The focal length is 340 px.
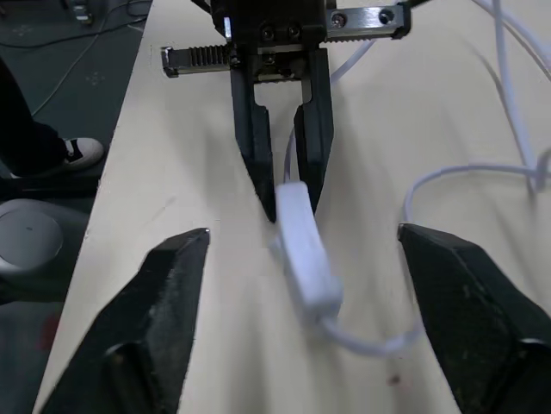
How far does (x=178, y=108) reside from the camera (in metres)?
0.24

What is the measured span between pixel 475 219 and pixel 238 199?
14.5cm

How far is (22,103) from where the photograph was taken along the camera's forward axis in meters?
0.84

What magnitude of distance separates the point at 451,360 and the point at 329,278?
0.05 meters

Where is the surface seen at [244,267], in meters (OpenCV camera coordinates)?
(-0.015, 0.034, 0.188)

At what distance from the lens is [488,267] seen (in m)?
0.07

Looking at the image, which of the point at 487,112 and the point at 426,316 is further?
the point at 487,112

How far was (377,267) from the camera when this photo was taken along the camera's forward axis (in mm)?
191

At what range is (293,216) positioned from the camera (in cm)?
12.8

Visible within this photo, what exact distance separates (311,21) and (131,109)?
0.523ft

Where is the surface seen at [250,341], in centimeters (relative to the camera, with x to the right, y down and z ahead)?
(-1.1, 6.8, 17.1)

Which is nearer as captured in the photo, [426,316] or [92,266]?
[426,316]

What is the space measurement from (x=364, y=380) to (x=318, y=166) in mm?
106

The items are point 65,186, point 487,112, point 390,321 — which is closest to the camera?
point 390,321

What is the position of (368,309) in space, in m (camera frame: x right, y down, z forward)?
(0.052, 0.054, 0.180)

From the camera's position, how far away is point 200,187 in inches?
8.40

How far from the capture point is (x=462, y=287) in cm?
7.0

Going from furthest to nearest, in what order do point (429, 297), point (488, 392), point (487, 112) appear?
point (487, 112) > point (429, 297) > point (488, 392)

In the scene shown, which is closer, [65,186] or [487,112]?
[487,112]

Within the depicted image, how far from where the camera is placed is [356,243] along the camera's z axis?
0.649ft

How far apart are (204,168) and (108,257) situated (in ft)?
0.26

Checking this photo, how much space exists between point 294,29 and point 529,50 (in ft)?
0.86

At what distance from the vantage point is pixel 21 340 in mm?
839
